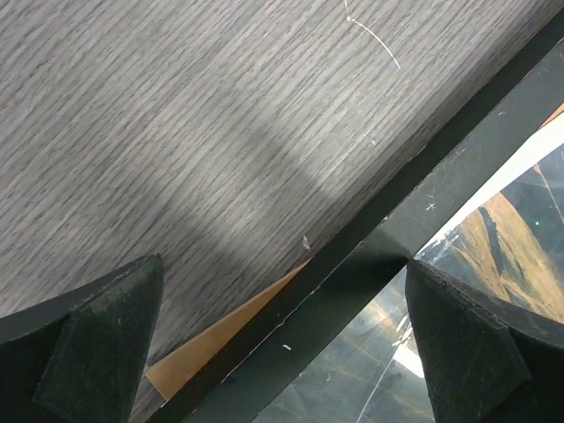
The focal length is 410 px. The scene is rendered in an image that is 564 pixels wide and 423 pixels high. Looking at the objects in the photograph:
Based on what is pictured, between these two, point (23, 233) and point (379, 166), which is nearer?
point (23, 233)

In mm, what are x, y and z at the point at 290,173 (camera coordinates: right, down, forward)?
(3, -14, 157)

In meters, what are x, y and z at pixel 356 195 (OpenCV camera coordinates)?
(0.030, -0.006, 0.166)

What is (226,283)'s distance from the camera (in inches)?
6.24

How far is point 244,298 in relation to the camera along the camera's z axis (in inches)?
6.38

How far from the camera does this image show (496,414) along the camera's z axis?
0.082m

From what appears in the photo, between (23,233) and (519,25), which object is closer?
(23,233)

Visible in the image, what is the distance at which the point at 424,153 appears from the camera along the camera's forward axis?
0.536ft

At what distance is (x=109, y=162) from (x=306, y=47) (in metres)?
0.081

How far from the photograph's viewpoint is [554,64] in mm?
154

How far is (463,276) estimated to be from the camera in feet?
0.608

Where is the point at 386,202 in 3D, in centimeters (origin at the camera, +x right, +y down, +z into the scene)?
(4.0, -0.3, 15.5)

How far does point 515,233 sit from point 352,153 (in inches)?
3.61

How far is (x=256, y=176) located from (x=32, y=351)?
0.313 ft

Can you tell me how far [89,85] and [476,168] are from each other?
0.457ft

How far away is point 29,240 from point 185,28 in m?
0.088

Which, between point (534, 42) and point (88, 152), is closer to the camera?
point (88, 152)

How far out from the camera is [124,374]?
11.5cm

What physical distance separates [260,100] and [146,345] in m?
0.092

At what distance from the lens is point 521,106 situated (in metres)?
0.153

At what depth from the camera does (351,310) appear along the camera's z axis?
0.496 feet
